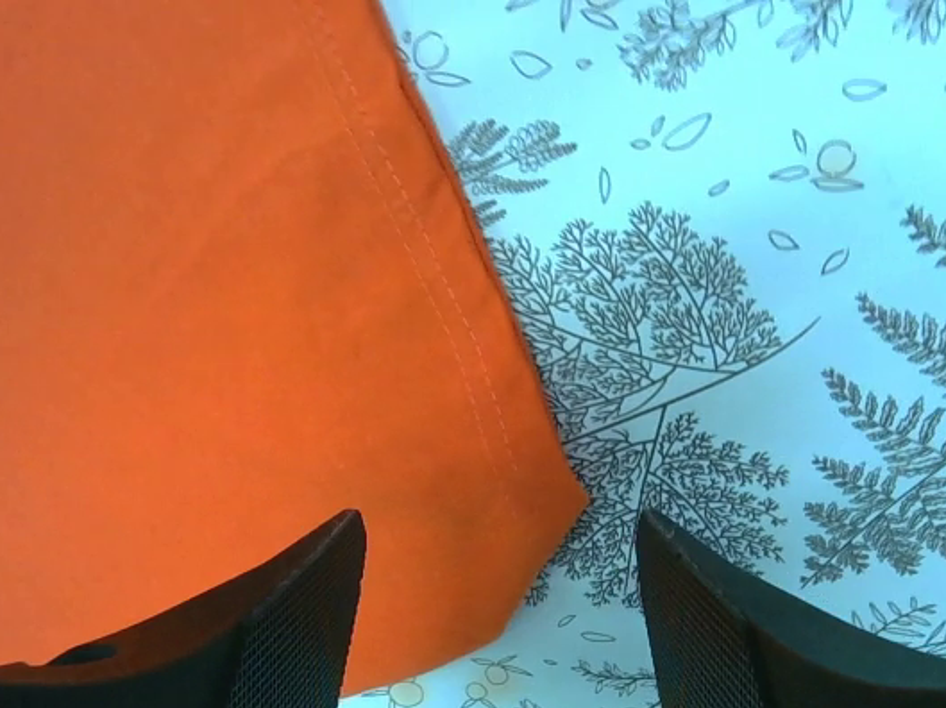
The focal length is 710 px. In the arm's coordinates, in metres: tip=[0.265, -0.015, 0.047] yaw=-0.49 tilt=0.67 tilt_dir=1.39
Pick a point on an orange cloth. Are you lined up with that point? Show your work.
Orange cloth: pixel (224, 326)
Going straight down, the gripper lands at: (532, 477)
Error right in the image ≈ -0.087 m
Error up in the image ≈ 0.038 m
Image right, in the arm's axes = (cos(yaw), sin(yaw)) = (cos(-0.49), sin(-0.49)) = (0.882, -0.471)
Image up, in the arm's axes = (-sin(yaw), cos(yaw)) = (0.471, 0.882)
Move = error right · image right + error up · image up = -0.087 · (0.882, -0.471) + 0.038 · (0.471, 0.882) = (-0.059, 0.074) m
Goal = tip + move = (0.265, -0.015) + (-0.059, 0.074) = (0.206, 0.059) m
Distance to move = √((-0.059)² + 0.074²) = 0.095 m
Lined up (within 0.02 m)? 0.095 ≥ 0.02, so no
